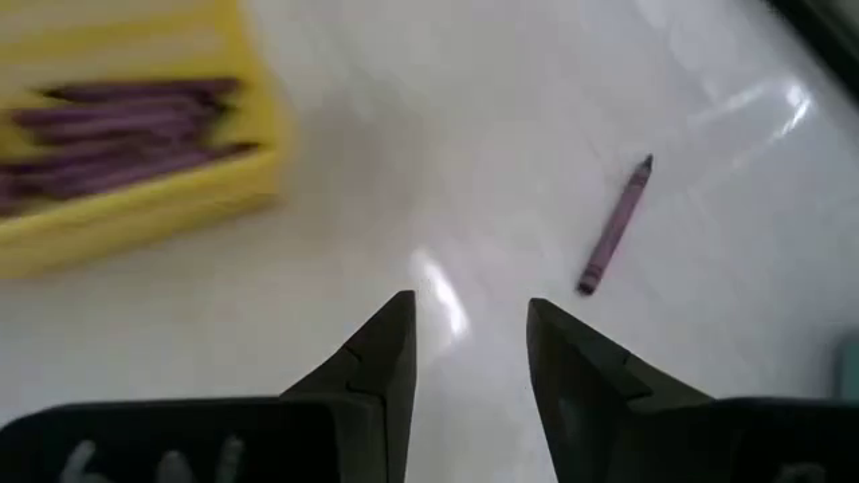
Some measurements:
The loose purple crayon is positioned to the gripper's right.
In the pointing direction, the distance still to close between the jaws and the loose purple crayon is 0.12 metres.
